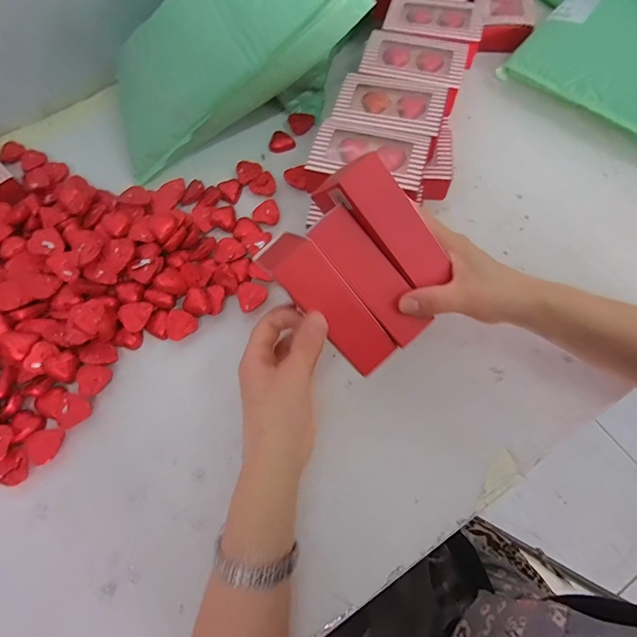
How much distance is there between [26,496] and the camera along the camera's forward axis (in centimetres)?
35.3

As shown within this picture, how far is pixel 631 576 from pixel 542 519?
8.67 inches

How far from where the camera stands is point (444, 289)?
288mm

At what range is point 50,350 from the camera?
15.02 inches

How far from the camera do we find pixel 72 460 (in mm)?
362

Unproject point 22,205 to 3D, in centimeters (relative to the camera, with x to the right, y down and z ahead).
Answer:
(-33.6, -12.8, 44.3)

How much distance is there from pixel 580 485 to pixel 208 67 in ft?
3.861

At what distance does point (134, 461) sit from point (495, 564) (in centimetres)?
42.6

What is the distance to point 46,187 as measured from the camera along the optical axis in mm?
469

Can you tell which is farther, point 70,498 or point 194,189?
point 194,189

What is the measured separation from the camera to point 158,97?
44.0 centimetres

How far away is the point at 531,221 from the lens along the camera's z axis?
44.2 cm

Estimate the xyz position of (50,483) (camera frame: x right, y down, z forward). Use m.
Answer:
(-0.245, 0.151, 0.357)

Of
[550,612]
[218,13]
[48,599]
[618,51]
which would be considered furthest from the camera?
[618,51]

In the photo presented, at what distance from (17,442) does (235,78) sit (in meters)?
0.429

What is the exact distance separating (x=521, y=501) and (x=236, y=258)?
95.2 cm

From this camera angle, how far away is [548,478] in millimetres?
983

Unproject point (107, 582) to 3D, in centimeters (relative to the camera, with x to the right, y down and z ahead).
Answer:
(-18.0, 22.4, 33.2)

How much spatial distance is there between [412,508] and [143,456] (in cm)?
25.0

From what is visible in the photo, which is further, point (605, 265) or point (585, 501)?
point (585, 501)

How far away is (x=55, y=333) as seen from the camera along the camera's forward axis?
0.387m

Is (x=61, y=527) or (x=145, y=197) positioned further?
(x=145, y=197)

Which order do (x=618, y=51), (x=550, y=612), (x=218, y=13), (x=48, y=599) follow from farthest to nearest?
(x=618, y=51) > (x=218, y=13) > (x=48, y=599) > (x=550, y=612)
